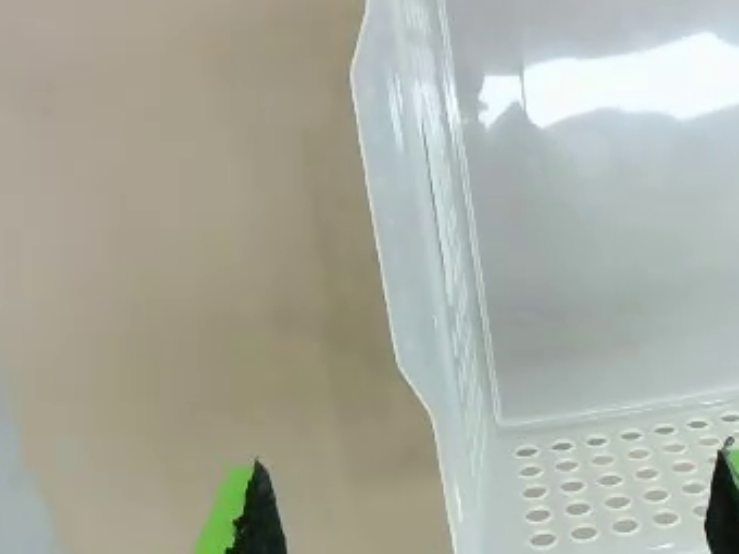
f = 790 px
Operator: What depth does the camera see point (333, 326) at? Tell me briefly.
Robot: 26.5 cm, roughly.
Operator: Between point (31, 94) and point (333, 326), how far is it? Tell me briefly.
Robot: They're about 13.3 cm apart.
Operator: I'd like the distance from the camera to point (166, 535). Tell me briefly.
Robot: 29.5 cm from the camera.
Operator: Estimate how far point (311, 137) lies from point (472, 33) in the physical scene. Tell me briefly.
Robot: Approximately 6.1 cm.
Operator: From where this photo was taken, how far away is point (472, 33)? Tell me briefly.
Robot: 23.5 cm, roughly.
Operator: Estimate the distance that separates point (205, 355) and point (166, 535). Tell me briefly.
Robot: Estimated: 8.2 cm.
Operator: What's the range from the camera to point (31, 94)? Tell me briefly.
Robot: It's roughly 25.4 cm from the lens.
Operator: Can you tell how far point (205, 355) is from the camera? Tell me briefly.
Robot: Estimated at 27.3 cm.
